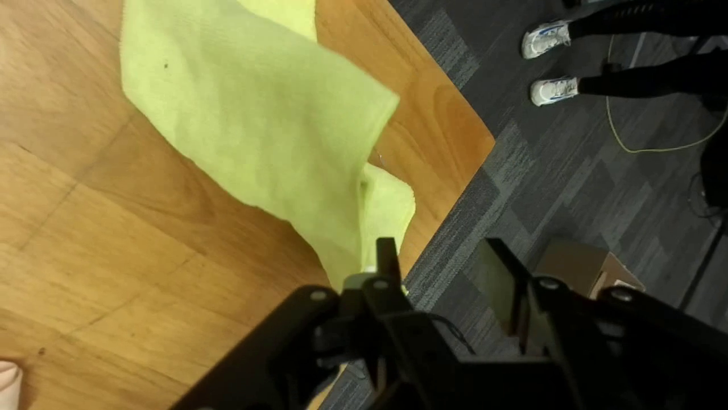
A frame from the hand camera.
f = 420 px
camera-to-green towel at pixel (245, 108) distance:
244 mm.
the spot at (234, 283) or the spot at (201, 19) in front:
The spot at (201, 19).
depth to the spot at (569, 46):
1703 mm.
